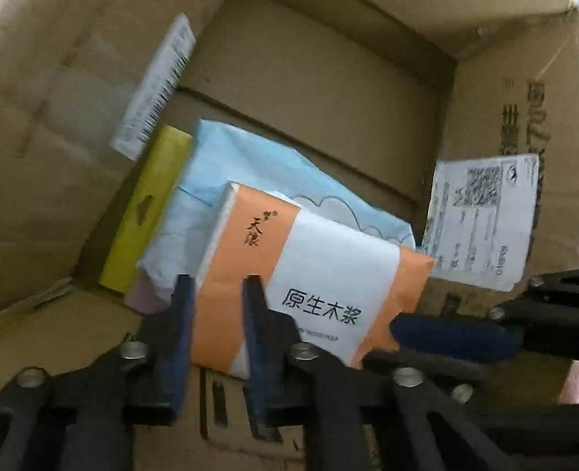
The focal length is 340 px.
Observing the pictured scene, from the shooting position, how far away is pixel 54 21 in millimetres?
61

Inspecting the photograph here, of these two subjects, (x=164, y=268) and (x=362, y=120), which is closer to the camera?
(x=164, y=268)

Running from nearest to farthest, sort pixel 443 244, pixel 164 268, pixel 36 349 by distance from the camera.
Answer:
pixel 36 349 → pixel 164 268 → pixel 443 244

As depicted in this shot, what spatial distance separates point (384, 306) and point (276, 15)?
0.236m

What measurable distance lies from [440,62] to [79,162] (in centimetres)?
27.4

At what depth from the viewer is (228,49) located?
230mm

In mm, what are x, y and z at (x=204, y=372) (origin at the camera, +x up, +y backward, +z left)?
(-65, -147, 37)

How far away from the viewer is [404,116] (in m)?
0.276

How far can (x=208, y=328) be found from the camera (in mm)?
144

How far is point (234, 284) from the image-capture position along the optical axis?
14.0 cm

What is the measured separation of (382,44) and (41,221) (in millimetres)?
278

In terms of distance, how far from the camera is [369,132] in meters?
0.265

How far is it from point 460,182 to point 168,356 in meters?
0.200

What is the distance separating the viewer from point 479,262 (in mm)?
175

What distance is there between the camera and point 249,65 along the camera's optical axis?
0.772 feet

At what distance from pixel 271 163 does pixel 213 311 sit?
84mm

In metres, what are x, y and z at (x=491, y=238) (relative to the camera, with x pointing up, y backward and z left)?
(-0.005, -0.172, -0.117)

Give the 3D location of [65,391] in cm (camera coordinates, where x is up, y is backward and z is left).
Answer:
(-3.5, -5.6, 4.5)

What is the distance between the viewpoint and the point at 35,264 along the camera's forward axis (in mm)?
111

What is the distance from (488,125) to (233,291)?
0.616 ft

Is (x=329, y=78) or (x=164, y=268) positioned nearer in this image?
(x=164, y=268)

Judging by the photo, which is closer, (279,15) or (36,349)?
(36,349)

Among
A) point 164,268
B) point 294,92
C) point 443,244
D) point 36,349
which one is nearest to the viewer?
point 36,349
